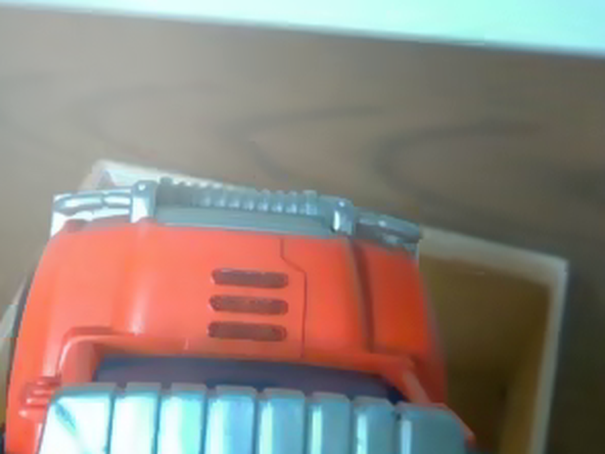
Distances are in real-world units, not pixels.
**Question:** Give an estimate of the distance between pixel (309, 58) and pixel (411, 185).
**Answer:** It's about 126 mm.

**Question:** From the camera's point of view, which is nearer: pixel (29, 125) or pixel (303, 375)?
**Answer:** Pixel (303, 375), it seems.

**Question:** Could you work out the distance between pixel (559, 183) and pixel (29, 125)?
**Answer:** It comes to 337 mm.

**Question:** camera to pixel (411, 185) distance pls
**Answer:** Roughly 389 mm from the viewpoint.

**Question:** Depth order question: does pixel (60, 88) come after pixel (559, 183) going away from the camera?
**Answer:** yes

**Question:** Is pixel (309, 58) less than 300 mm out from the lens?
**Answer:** no

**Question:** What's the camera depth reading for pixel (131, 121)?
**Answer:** It's roughly 437 mm from the lens.

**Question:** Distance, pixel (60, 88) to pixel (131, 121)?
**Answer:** It comes to 71 mm.

